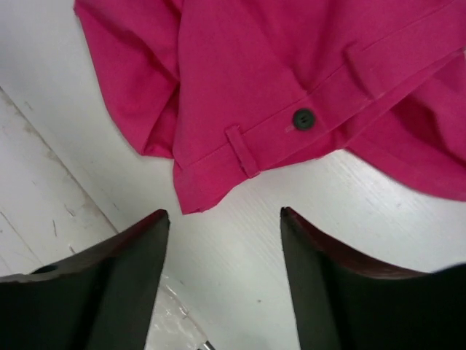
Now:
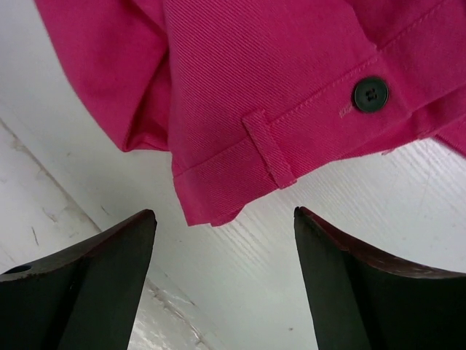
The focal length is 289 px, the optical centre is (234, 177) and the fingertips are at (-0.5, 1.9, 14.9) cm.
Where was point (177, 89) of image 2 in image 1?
[183, 112]
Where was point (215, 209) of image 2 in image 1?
[204, 197]
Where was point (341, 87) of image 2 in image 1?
[285, 114]
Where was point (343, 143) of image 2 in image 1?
[288, 148]
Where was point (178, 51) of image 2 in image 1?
[186, 89]
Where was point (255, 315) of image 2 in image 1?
[231, 290]
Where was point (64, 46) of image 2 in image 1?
[108, 85]
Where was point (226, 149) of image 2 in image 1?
[214, 151]
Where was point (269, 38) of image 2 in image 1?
[242, 83]
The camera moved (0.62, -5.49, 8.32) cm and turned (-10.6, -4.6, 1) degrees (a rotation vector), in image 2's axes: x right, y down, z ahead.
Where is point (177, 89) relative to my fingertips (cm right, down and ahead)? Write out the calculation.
In image 1: (183, 112)
Lens distortion: small
Corrected for the turn = (183, 112) rotated by (10.6, 4.6, -1) degrees = (203, 55)
Shift in y = 55 - 89 = -34 px
Pixels from centre = 55 - 177 = -122 px
Depth = (focal length * move down - pixels from centre * move ahead) / shift = (289 * (-5.49) - (-122) * 8.32) / (-34) = (-1586.61 - (-1015.04)) / (-34) = -571.57 / (-34) = 16.8 cm
Right of the camera = (x - centre x) * depth / focal length = (177 - 234) * 16.8 / 289 = -3.3 cm
Down from the camera = (y - centre y) * depth / focal length = (89 - 177) * 16.8 / 289 = -5.1 cm
Offset = (right, down, depth) - fingertips = (-3.3, -5.1, 16.8) - (-0.5, 1.9, 14.9) = (-2.8, -7.0, 1.9) cm
Would the fingertips close on that exact spot? no
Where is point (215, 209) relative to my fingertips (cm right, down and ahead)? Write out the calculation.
In image 1: (204, 197)
Lens distortion: small
Corrected for the turn = (204, 197) rotated by (10.6, 4.6, -1) degrees = (227, 144)
Shift in y = 144 - 209 = -65 px
Pixels from centre = 144 - 177 = -33 px
Depth = (focal length * move down - pixels from centre * move ahead) / shift = (289 * (-5.49) - (-33) * 8.32) / (-65) = (-1586.61 - (-274.56)) / (-65) = -1312.05 / (-65) = 20.2 cm
Right of the camera = (x - centre x) * depth / focal length = (215 - 234) * 20.2 / 289 = -1.3 cm
Down from the camera = (y - centre y) * depth / focal length = (209 - 177) * 20.2 / 289 = 2.2 cm
Offset = (right, down, depth) - fingertips = (-1.3, 2.2, 20.2) - (-0.5, 1.9, 14.9) = (-0.8, 0.3, 5.3) cm
Would the fingertips close on that exact spot? no
